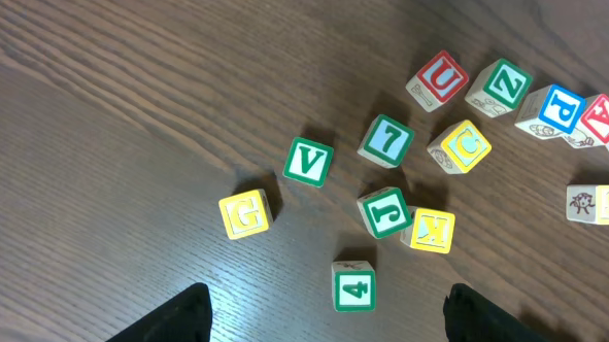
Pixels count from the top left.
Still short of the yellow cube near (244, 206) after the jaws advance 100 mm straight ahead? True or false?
True.
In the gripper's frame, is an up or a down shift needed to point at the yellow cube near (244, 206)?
Down.
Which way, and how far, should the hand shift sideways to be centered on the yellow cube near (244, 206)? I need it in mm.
58 mm left.
